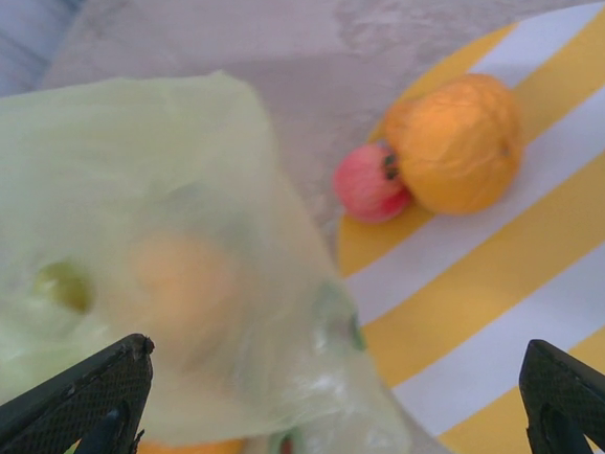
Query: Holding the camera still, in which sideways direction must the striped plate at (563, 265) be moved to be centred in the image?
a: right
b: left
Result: b
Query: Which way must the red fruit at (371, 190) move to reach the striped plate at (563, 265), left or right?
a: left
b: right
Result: b
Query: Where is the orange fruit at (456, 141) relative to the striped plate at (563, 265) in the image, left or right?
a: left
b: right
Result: a
